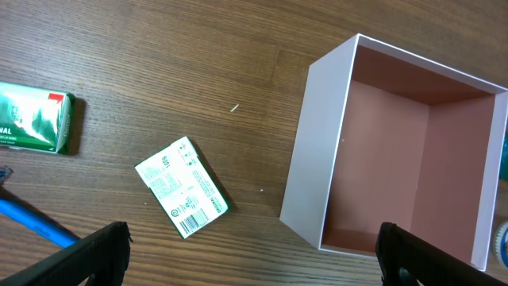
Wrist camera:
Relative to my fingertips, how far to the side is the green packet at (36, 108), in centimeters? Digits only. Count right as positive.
-18.8
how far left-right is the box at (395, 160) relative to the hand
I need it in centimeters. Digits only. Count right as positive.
18.8
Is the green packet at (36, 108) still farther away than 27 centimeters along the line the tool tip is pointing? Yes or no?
no
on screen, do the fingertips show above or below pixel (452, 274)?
above
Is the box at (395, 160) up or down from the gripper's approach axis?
down
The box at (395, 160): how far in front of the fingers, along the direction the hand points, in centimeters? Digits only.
22.6
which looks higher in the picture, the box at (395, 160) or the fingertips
the box at (395, 160)
